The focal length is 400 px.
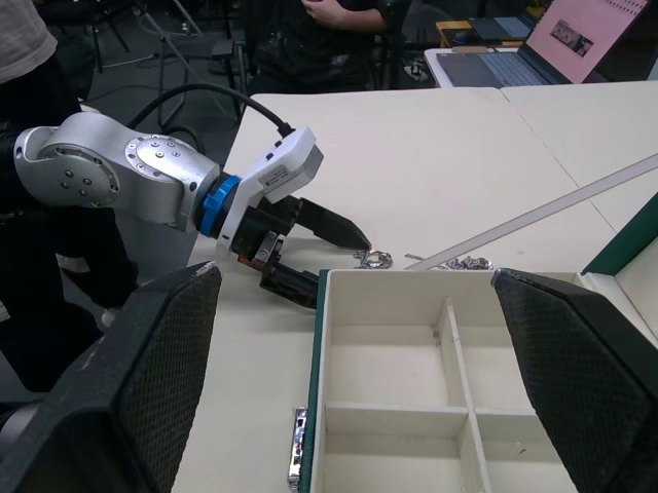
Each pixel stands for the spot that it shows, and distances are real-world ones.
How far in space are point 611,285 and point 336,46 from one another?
1.192m

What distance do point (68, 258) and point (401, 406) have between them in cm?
101.8

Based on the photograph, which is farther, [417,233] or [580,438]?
[417,233]

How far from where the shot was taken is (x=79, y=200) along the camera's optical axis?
0.943ft

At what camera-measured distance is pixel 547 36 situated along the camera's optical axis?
101.2cm

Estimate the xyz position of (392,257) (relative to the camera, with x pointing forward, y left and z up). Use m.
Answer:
(0.349, -0.055, -0.010)

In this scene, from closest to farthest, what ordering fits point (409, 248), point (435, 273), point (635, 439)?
point (635, 439), point (435, 273), point (409, 248)

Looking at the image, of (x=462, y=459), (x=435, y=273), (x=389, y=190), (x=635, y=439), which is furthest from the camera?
(x=389, y=190)

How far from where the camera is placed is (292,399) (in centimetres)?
26.0

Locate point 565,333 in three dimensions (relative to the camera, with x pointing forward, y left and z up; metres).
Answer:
(0.074, -0.044, -0.016)

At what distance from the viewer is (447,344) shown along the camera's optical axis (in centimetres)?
26.3

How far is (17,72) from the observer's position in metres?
0.573

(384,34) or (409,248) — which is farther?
(384,34)

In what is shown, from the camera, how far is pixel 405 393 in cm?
25.6

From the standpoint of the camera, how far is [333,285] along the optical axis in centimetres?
26.8

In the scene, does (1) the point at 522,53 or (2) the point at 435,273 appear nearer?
(2) the point at 435,273

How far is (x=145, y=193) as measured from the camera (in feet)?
0.923

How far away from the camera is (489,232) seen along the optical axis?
0.236m

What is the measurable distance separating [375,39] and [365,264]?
1.167 metres

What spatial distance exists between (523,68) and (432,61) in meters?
0.239

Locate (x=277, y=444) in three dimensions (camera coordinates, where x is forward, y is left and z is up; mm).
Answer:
(238, 31, -118)

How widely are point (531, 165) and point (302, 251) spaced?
0.281 m
